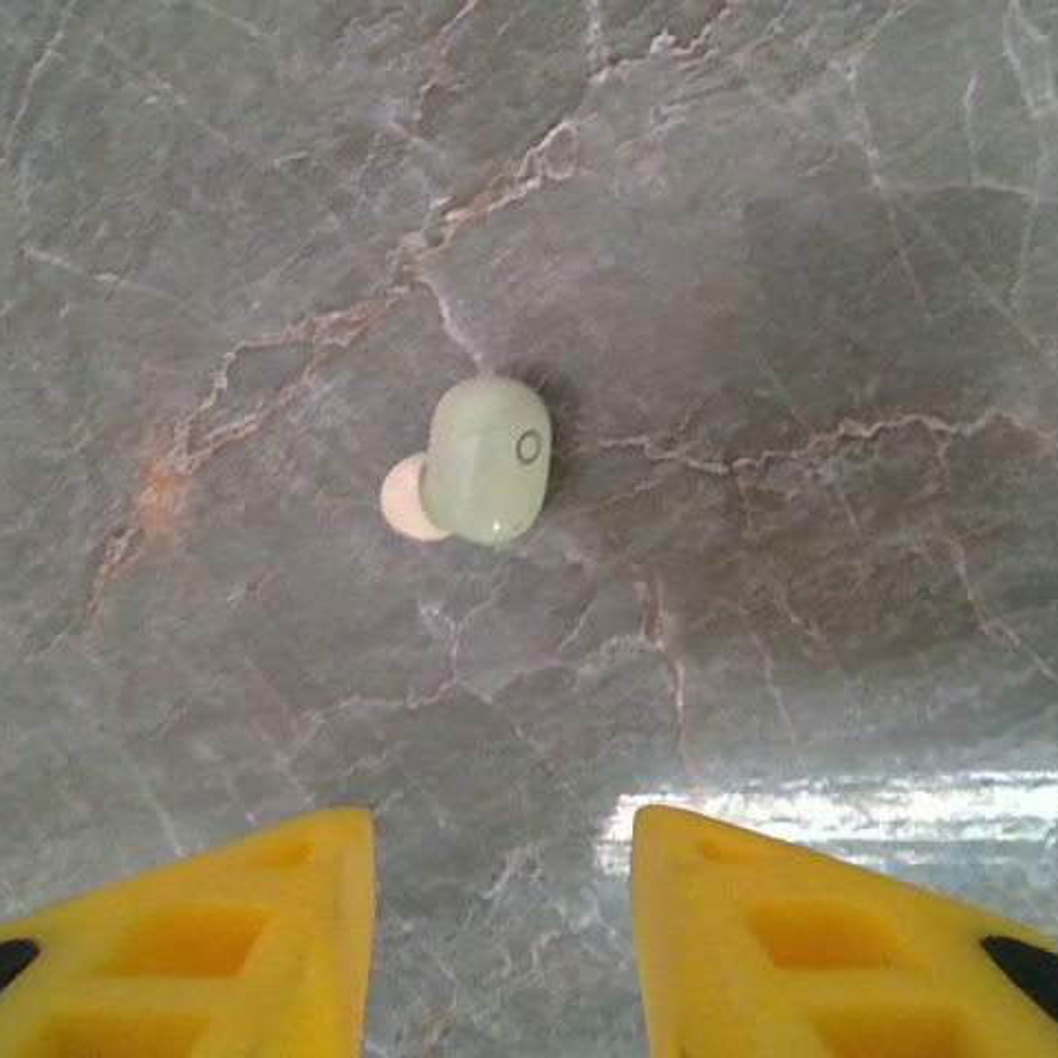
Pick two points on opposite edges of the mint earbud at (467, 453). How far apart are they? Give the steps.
Physical size ≈ 2.0 cm
Endpoints: (460, 536), (475, 378)
Size in the image = √((475 − 460)² + (536 − 378)²) = 159 px
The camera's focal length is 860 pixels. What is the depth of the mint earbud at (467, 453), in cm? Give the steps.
Distance = focal length × physical size / size in the image = 860 × 2.0 / 159 = 10.8 cm
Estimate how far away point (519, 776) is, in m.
0.133
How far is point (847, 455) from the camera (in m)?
0.103
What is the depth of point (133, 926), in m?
0.068
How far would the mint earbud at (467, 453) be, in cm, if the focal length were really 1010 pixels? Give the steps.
Distance = focal length × physical size / size in the image = 1010 × 2.0 / 159 = 12.7 cm
